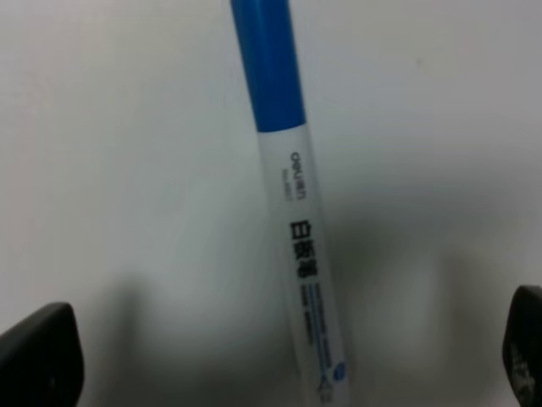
For the fingers to point straight at the pen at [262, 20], how much horizontal and vertical travel is needed? Left by 0.6 centimetres and up by 6.8 centimetres.
Compute the depth of the pen in camera coordinates. 13.2 centimetres.
